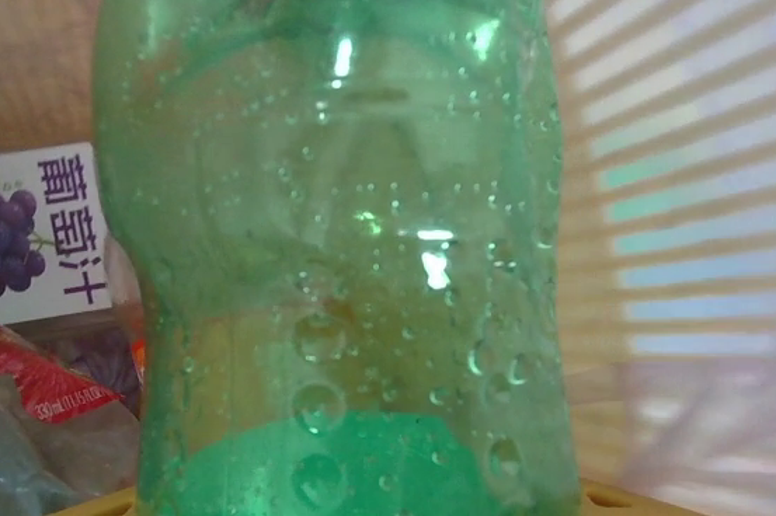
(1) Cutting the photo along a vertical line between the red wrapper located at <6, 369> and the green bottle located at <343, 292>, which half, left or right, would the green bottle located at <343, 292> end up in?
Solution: right
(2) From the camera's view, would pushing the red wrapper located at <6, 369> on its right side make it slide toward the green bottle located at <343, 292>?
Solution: no
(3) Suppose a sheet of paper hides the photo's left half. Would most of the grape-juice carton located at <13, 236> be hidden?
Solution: yes
